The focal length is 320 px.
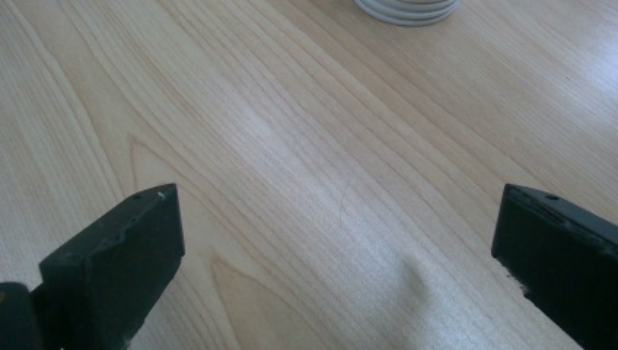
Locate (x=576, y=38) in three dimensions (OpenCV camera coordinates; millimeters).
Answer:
(160, -81, 188)

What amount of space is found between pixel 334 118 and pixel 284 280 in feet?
0.263

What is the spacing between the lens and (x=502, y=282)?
0.125 m

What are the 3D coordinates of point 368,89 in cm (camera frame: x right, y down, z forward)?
(3.1, -4.5, 16.6)

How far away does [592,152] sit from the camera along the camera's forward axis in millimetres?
153

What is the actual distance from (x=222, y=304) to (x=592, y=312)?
107 mm

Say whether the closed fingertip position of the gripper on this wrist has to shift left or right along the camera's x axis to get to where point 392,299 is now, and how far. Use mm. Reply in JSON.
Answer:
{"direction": "right", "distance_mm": 23}

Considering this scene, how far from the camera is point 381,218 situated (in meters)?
0.135

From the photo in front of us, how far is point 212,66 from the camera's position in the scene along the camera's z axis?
171 millimetres

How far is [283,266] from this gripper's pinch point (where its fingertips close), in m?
0.037

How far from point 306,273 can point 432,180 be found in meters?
0.070

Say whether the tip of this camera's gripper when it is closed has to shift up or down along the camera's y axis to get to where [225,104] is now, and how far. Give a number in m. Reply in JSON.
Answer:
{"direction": "up", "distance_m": 0.042}

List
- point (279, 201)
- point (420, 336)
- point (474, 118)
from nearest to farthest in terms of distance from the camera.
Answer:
point (420, 336)
point (279, 201)
point (474, 118)

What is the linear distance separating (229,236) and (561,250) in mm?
107

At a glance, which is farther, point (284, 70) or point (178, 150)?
point (284, 70)

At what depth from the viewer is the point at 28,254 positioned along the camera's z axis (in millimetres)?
125

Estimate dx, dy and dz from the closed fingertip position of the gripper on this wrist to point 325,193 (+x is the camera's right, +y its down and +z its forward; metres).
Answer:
(-0.001, 0.002, 0.027)

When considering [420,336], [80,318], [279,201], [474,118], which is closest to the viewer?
[80,318]

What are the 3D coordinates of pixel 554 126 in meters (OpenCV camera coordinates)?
(0.125, -0.024, 0.159)

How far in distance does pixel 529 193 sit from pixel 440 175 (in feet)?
0.214

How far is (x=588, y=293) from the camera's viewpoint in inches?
2.49

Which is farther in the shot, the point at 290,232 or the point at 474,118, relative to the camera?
the point at 474,118

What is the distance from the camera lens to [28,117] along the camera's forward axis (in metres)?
0.154

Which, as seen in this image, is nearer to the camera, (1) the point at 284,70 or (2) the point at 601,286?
(2) the point at 601,286

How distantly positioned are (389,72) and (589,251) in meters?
0.132

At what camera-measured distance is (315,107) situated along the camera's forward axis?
0.160m

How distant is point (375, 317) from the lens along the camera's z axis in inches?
4.63
